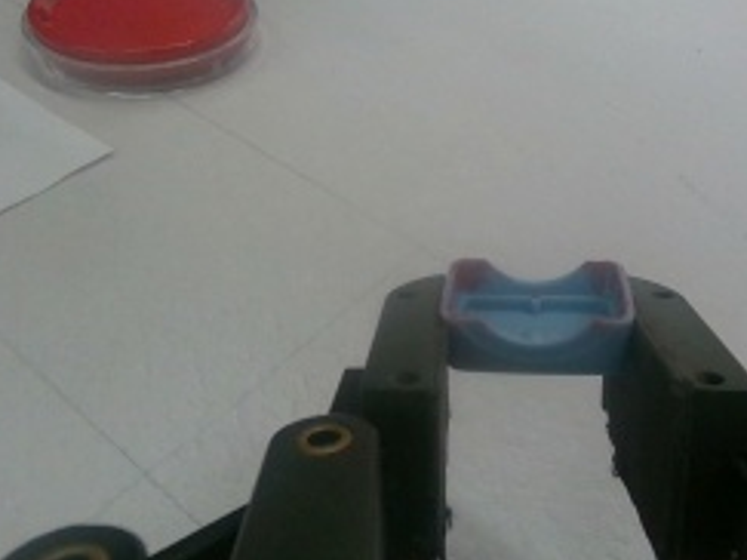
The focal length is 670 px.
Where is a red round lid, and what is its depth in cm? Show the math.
Pixel: (133, 10)
Edge pixels: (26, 12), (253, 12)
Span in pixels = 253 - 26 = 227 px
True span: about 7.7 cm
Distance = focal length * true span / span in pixels = 670 * 7.7 / 227 = 22.7 cm
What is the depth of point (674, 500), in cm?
6.7
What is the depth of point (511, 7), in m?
0.30
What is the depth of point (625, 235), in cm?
20.7
